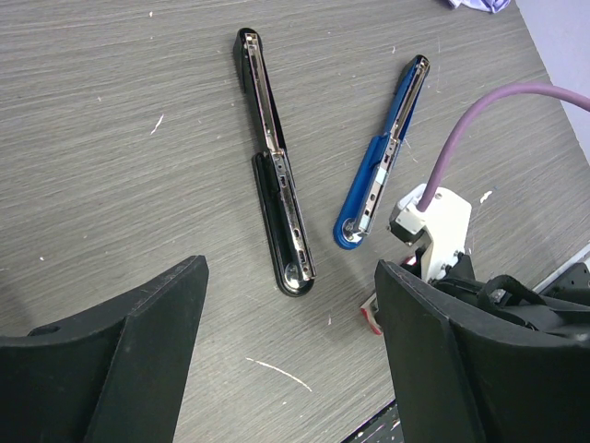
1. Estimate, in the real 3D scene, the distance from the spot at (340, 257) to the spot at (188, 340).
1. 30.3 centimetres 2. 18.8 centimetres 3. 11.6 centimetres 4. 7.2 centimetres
1
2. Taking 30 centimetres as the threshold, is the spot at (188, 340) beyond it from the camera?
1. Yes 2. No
2
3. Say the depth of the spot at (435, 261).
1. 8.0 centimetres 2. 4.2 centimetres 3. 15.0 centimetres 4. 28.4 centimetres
4
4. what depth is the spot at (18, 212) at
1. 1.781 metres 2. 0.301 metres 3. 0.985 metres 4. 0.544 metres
2
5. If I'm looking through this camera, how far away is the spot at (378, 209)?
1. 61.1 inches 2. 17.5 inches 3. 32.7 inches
2
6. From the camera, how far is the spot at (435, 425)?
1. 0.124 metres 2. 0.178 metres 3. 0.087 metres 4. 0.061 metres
3
